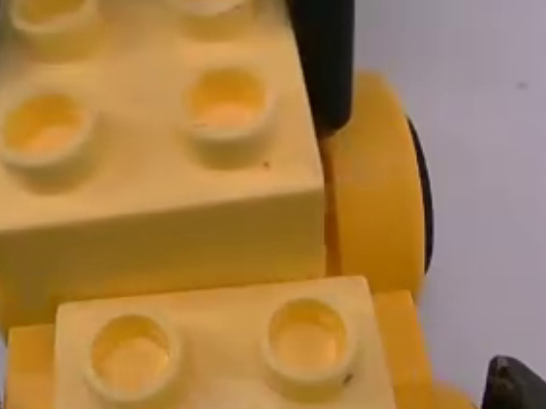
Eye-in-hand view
In this image, the depth of pixel (x=504, y=139) is roughly 13.8cm.
Pixel (x=290, y=359) sits 7.4cm from the camera.
The nearer to the camera, of pixel (x=521, y=45) and pixel (x=172, y=296), is pixel (x=172, y=296).
A straight line from pixel (x=172, y=296) to pixel (x=504, y=139) would be 8.3cm long.
Pixel (x=406, y=398) sits 8.1cm from the camera.
